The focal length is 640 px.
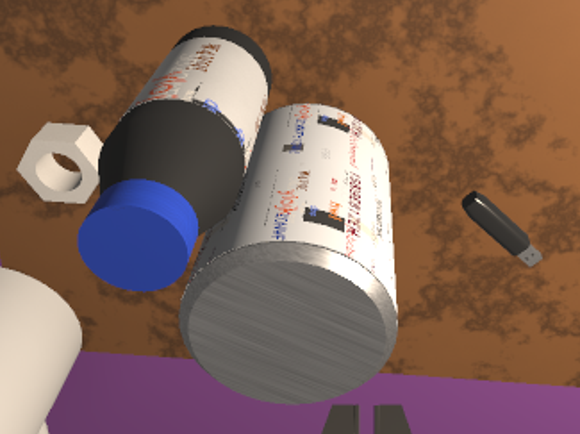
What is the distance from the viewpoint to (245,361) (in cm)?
22.9

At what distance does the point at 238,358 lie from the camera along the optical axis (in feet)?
0.750

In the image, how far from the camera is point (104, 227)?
0.599ft

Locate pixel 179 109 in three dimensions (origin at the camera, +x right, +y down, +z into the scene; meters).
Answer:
(-0.034, -0.034, 0.208)

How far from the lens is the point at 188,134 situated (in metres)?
0.202

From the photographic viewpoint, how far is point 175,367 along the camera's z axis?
1.318 ft

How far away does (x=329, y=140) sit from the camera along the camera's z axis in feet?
0.853

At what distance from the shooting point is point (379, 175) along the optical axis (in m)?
0.266

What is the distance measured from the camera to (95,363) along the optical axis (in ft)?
1.330
